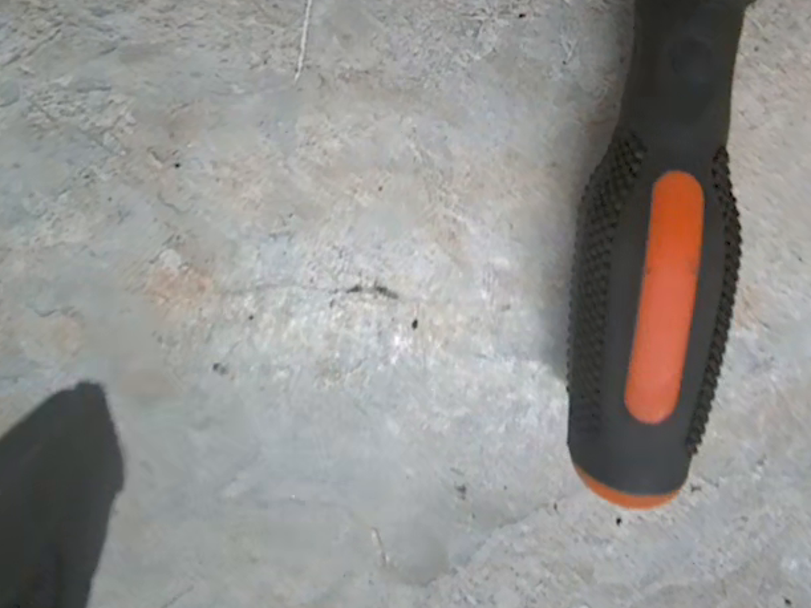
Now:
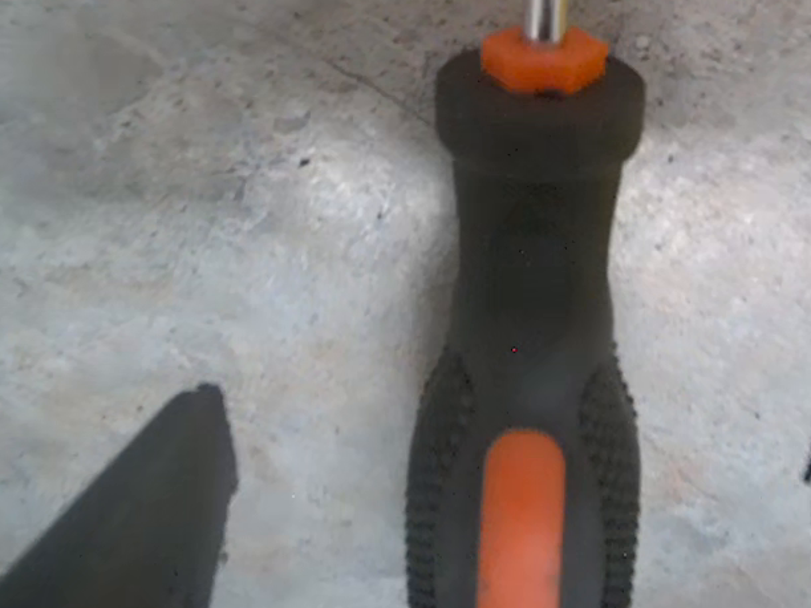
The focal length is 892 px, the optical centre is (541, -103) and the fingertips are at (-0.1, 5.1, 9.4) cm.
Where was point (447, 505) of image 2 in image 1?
[624, 223]
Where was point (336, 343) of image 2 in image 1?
[521, 155]
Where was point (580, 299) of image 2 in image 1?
[714, 104]
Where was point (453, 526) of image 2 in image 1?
[628, 237]
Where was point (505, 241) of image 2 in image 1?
[667, 58]
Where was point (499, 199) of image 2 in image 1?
[673, 22]
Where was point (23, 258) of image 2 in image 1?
[327, 59]
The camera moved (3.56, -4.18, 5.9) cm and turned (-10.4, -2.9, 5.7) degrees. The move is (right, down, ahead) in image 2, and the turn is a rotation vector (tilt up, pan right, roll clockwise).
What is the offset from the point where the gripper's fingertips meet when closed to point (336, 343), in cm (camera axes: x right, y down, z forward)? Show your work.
Same point in image 1: (521, 155)
Lens distortion: small
With the camera's turn undone = (521, 155) rotated by (10.4, 2.9, -5.7) degrees = (583, -15)
Parallax in y = -15 − 343 = -358 px
Pixels from centre = -15 − (-103) = 88 px
Depth = (focal length × move down − pixels from centre × move ahead) / parallax = (892 × (-4.18) − 88 × 5.9) / (-358) = (-3728.56 − 519.2) / (-358) = -4247.76 / (-358) = 11.9 cm
Right of the camera ≈ -2.7 cm
Down from the camera ≈ 5.6 cm
From the fingertips = (right, down, depth) − fingertips = (-2.7, 5.6, 11.9) − (-0.1, 5.1, 9.4) = (-2.6, 0.5, 2.5) cm
Would the fingertips close on that exact spot? no
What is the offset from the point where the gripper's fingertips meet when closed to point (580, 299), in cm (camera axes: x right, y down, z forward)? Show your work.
Same point in image 1: (714, 104)
Lens distortion: small
With the camera's turn undone = (714, 104) rotated by (10.4, 2.9, -5.7) degrees = (768, -80)
Parallax in y = -80 − 299 = -379 px
Pixels from centre = -80 − (-103) = 23 px
Depth = (focal length × move down − pixels from centre × move ahead) / parallax = (892 × (-4.18) − 23 × 5.9) / (-379) = (-3728.56 − 135.7) / (-379) = -3864.26 / (-379) = 10.2 cm
Right of the camera ≈ 0.4 cm
Down from the camera ≈ 4.3 cm
From the fingertips = (right, down, depth) − fingertips = (0.4, 4.3, 10.2) − (-0.1, 5.1, 9.4) = (0.5, -0.8, 0.8) cm
Would the fingertips close on that exact spot? maybe
